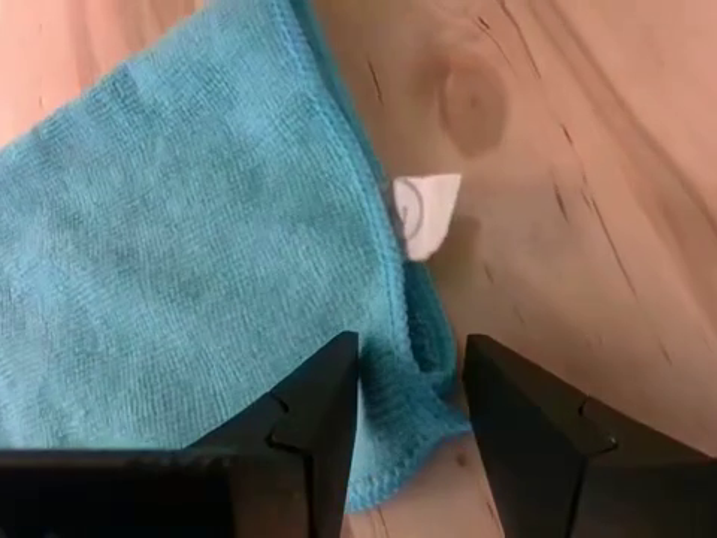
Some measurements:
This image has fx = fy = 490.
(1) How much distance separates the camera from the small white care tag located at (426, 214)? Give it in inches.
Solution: I'd estimate 4.3 in.
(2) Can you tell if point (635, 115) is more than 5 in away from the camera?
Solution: Nope.
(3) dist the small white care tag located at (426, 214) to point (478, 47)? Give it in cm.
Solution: 4.4 cm
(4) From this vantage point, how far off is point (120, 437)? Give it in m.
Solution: About 0.124 m from the camera.
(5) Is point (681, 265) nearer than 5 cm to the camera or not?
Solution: Nope.
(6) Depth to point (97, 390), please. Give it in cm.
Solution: That's 12.8 cm.
